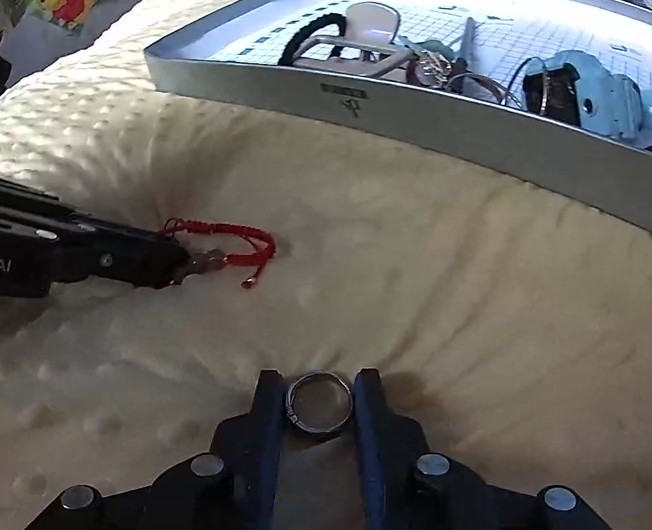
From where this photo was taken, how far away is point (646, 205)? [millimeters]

~123 millimetres

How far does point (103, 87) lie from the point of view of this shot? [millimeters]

~276 millimetres

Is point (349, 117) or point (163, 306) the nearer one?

point (163, 306)

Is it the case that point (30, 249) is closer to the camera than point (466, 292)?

yes

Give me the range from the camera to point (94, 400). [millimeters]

~114 millimetres

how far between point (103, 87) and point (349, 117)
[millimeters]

~213 millimetres

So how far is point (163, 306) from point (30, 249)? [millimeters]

~53 millimetres

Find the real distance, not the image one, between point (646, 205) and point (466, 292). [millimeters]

~80 millimetres

